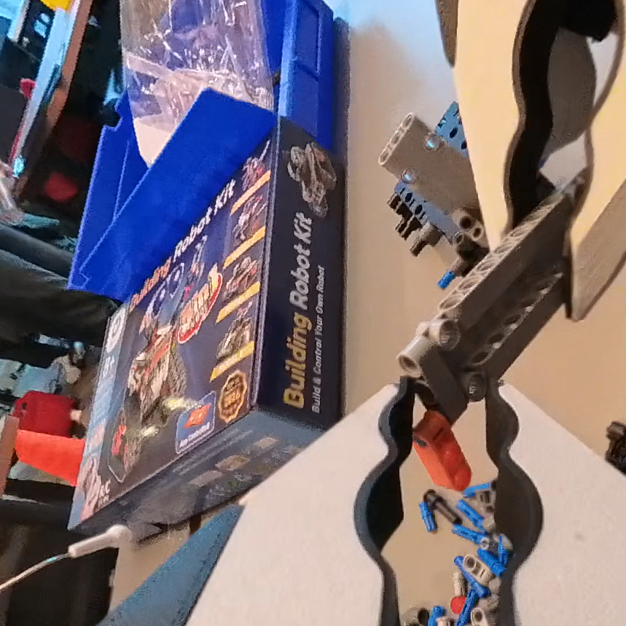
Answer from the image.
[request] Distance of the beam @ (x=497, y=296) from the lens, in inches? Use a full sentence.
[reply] The estimated depth of the beam @ (x=497, y=296) from the camera is 5.8 inches.
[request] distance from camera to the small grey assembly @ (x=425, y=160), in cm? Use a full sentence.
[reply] The estimated depth of the small grey assembly @ (x=425, y=160) from the camera is 26.4 centimeters.
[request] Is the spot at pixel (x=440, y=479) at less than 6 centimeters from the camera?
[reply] No.
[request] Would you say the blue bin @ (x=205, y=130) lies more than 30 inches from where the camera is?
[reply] No.
